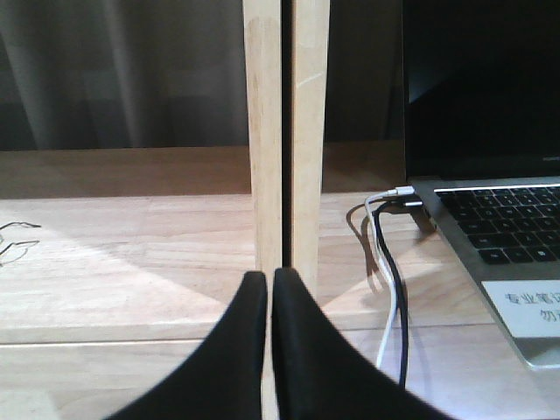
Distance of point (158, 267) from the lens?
14.0 inches
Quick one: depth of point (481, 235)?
14.4 inches
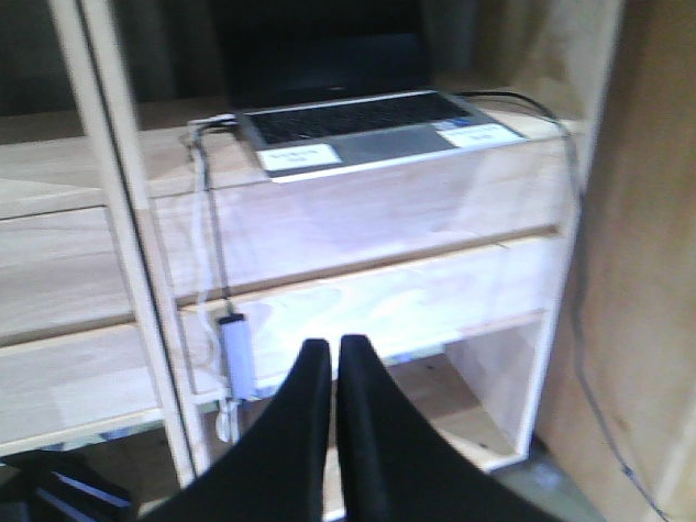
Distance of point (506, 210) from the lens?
29.7 inches
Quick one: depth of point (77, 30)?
18.6 inches
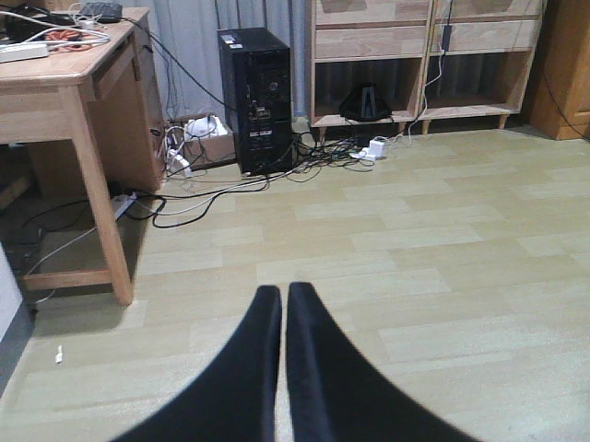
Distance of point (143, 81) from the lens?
74.3 inches
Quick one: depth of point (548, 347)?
48.6 inches
